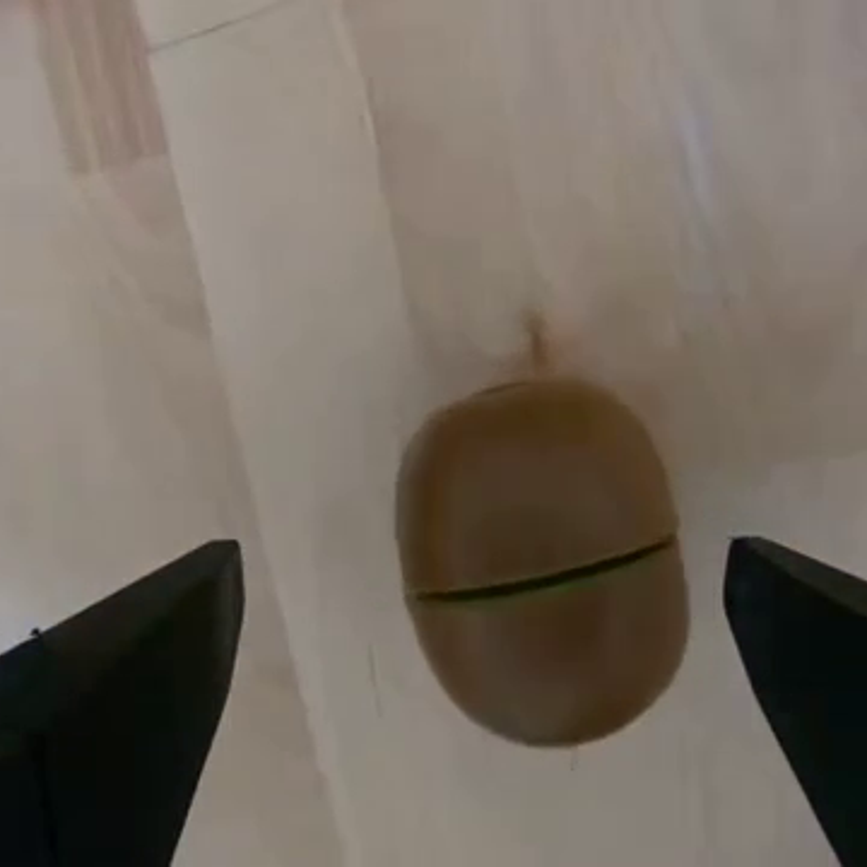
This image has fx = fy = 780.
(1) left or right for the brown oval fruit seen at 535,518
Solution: right
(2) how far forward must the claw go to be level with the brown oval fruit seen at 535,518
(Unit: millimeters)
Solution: 21 millimeters
